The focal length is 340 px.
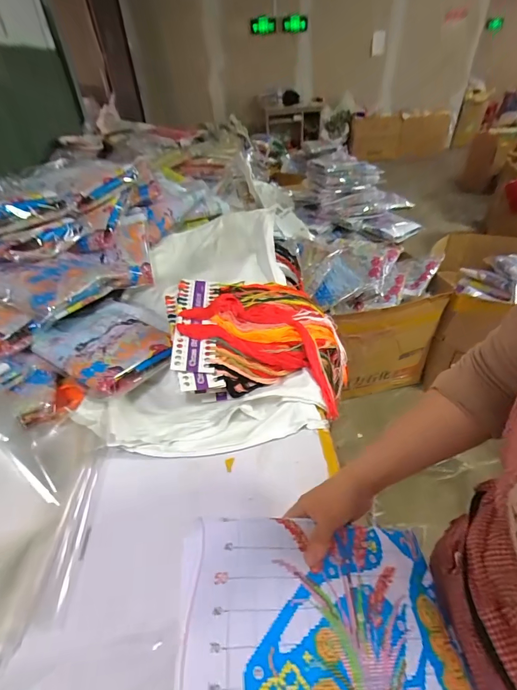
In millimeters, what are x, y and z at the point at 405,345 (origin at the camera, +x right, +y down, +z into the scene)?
(641, 1, 1494)

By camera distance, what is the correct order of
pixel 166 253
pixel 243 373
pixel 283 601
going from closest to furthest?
pixel 283 601, pixel 243 373, pixel 166 253

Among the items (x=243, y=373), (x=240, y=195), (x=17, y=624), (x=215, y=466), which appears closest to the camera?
(x=17, y=624)

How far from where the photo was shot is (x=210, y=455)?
0.649 meters

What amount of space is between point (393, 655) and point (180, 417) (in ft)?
1.632

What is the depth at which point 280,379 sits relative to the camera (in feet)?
2.499

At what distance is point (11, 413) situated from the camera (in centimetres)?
64.5

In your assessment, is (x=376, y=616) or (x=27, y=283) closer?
(x=376, y=616)

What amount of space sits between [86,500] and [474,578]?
555mm

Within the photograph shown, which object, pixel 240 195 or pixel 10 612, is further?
pixel 240 195

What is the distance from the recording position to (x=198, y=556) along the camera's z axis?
0.345m

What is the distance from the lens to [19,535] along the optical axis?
521mm

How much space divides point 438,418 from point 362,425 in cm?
131.3

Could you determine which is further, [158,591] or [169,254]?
[169,254]

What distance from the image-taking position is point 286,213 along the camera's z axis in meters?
1.874

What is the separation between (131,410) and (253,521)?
1.369 feet

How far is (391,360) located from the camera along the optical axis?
1.531 meters

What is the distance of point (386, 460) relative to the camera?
0.413 metres

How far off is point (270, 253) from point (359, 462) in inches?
30.66

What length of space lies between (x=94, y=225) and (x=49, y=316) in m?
0.388

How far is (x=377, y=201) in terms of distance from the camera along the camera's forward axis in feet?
6.688

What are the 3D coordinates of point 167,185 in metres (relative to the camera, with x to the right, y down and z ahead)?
(-0.341, -0.593, 1.277)

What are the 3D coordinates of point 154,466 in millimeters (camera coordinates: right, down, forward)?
(-193, 226, 637)
